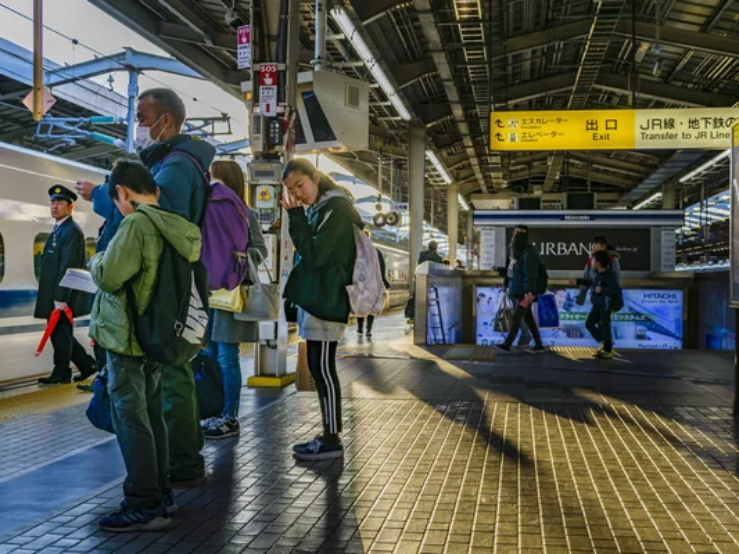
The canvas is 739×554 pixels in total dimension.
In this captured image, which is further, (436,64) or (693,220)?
(693,220)

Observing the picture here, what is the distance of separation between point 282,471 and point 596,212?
1351cm

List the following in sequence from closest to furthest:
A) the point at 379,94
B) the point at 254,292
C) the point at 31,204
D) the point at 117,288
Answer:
the point at 117,288, the point at 254,292, the point at 31,204, the point at 379,94

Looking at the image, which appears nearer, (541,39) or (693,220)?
(541,39)

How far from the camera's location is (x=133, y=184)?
3906 mm

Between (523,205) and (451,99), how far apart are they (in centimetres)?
317

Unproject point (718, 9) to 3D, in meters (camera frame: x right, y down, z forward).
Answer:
(6.24, -4.79, 15.37)

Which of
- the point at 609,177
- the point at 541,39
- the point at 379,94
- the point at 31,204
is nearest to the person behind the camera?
the point at 31,204

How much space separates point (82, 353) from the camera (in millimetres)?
9212

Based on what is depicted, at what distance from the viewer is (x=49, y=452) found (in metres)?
5.39

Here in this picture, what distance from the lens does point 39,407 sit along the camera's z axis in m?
7.27

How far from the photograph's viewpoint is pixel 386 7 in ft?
43.6

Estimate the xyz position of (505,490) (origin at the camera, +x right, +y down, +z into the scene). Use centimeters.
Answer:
(69, 109, 438)

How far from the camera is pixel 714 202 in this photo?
2778 centimetres

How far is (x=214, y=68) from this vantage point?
54.4ft

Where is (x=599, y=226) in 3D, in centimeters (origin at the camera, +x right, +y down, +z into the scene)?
(461, -101, 1725)

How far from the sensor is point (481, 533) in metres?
3.65

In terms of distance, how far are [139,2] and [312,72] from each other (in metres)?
6.36

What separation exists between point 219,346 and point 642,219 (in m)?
13.2

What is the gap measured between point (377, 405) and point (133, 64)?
12.7 metres

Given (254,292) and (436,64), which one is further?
(436,64)

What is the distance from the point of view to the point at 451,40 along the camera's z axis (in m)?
17.3

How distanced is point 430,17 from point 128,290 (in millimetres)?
11881
